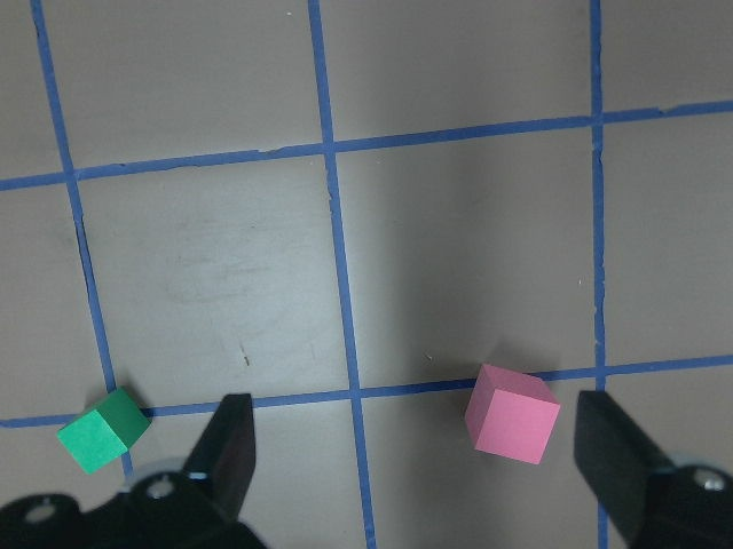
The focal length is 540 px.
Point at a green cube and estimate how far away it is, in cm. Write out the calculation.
Pixel: (104, 429)
Endpoints: (88, 407), (124, 453)
Size in pixels = √((124 − 88)² + (453 − 407)²) = 58 px
Real size ≈ 5.2 cm
Distance = focal length × real size / size in pixels = 540 × 5.2 / 58 = 48.4 cm
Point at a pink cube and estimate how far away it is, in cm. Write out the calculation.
Pixel: (512, 413)
Endpoints: (468, 403), (554, 426)
Size in pixels = √((554 − 468)² + (426 − 403)²) = 89 px
Real size ≈ 7.9 cm
Distance = focal length × real size / size in pixels = 540 × 7.9 / 89 = 47.9 cm
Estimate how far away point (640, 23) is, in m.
0.451
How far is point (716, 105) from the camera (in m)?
0.464
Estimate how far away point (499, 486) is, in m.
0.536
